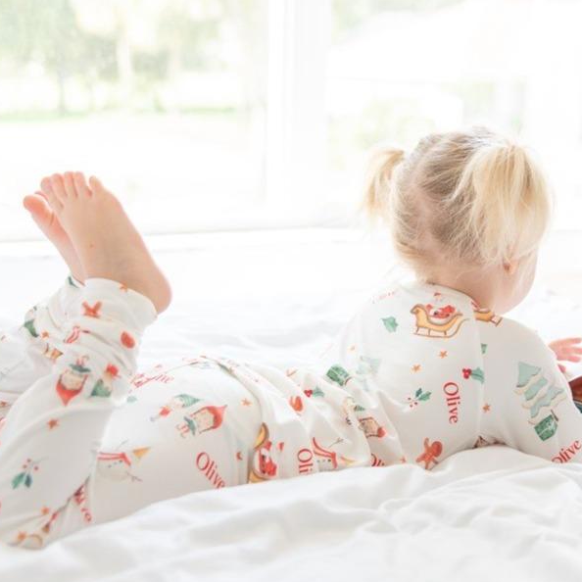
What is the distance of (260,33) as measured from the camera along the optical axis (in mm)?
2467

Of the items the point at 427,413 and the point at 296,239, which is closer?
the point at 427,413

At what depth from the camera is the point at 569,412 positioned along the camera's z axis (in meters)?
1.25

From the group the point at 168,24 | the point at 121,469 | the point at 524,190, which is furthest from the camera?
the point at 168,24

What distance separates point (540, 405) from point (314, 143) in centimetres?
138

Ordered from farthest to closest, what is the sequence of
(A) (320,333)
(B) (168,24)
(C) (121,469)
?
1. (B) (168,24)
2. (A) (320,333)
3. (C) (121,469)

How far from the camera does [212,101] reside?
250 centimetres

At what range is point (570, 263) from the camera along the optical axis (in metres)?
2.64

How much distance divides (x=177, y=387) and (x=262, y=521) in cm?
23

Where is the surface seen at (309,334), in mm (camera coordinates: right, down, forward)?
(32, 76, 1786)

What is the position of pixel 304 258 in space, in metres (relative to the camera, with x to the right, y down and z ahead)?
(0.03, -0.08, 2.45)

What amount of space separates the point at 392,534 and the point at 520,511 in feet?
0.48

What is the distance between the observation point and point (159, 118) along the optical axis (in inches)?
97.2

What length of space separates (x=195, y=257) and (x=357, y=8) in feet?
2.43

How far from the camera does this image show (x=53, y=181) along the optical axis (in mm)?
1260

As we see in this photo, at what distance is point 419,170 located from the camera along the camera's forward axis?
1365 millimetres

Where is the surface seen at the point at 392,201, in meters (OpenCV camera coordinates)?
(0.14, -0.12, 1.39)

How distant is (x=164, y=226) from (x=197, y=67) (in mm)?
389

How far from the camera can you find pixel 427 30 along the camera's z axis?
2616mm

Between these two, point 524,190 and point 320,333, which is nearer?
point 524,190

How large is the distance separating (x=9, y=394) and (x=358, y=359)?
452mm

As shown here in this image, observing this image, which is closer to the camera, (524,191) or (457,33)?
(524,191)

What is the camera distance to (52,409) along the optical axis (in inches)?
40.9
